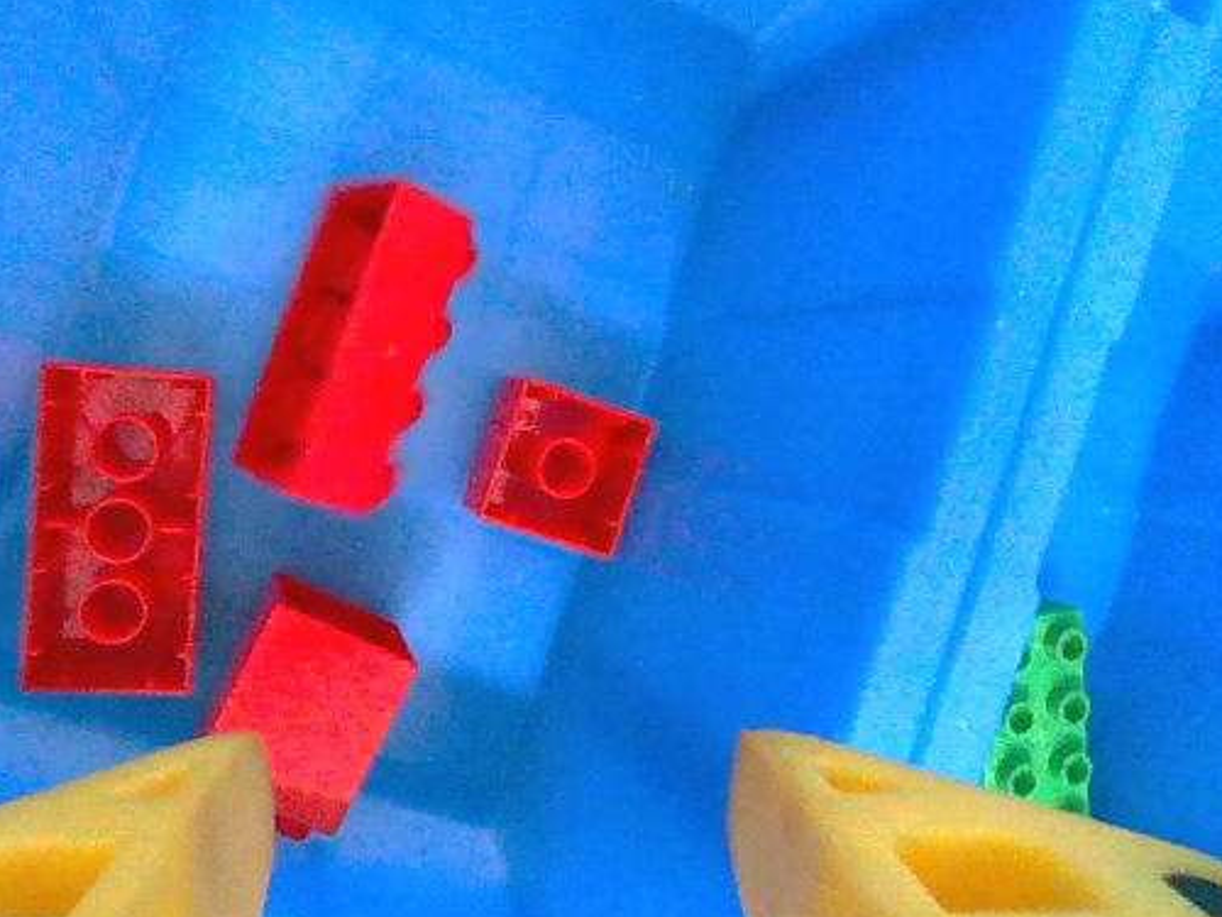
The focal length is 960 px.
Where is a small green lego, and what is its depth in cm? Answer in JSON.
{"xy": [1039, 761], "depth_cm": 24.3}
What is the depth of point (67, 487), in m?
0.185
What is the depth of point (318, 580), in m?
0.217
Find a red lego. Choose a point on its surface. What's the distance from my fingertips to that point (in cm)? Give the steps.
Where the fingertips would meet: pixel (500, 784), depth: about 9.3 cm
Red lego: pixel (123, 431), depth: about 18.7 cm
Ahead = object depth - fingertip depth = 18.7 - 9.3 = 9.4 cm
Right of the fingertips: about -7.3 cm
Down from the fingertips: about -3.3 cm
Straight-line distance = sqrt(ahead^2 + right^2 + down^2) = sqrt(9.4^2 + (-7.3)^2 + (-3.3)^2) = 12.4 cm
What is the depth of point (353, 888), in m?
0.188
